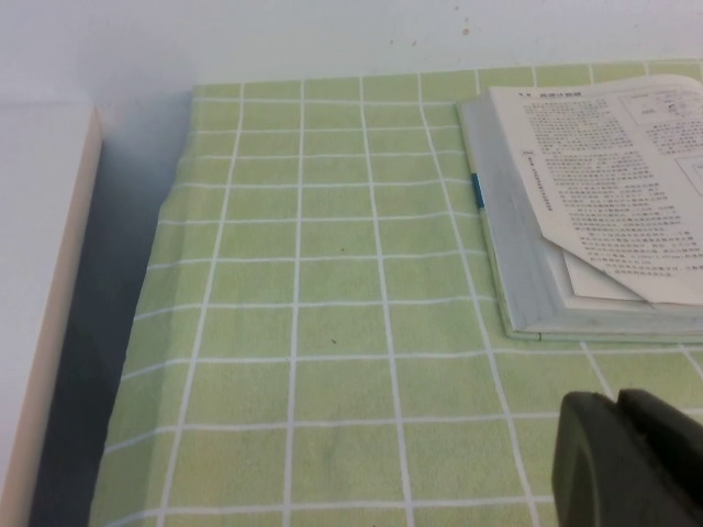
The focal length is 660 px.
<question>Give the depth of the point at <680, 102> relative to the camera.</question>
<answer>Around 19.5 in.</answer>
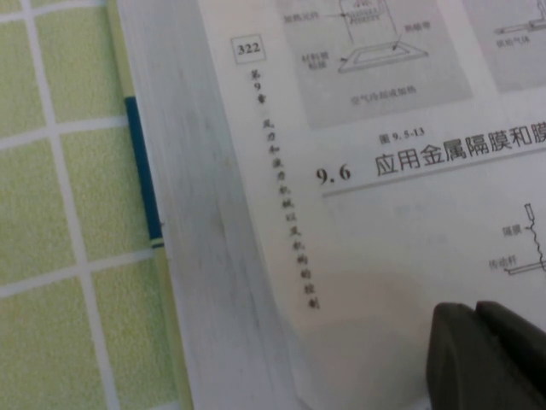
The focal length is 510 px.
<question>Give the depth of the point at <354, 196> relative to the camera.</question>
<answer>Around 5.4 in.</answer>
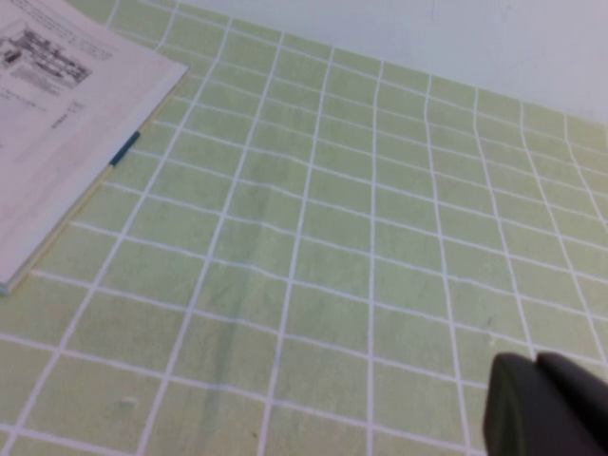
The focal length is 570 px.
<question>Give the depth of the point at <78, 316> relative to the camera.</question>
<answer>Around 10.9 in.</answer>
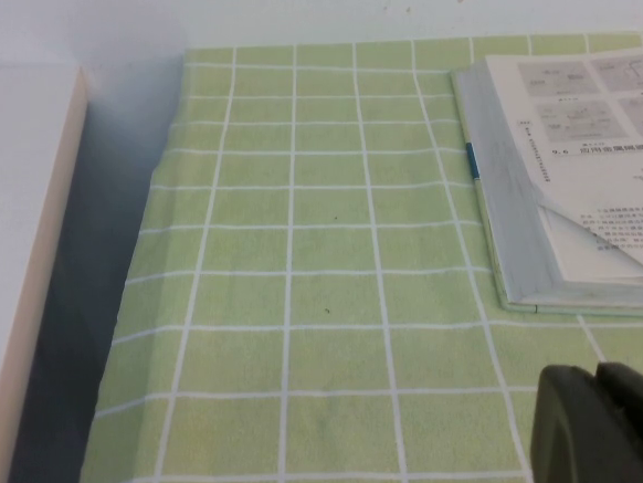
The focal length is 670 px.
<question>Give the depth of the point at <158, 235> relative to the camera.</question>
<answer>Around 15.7 in.</answer>
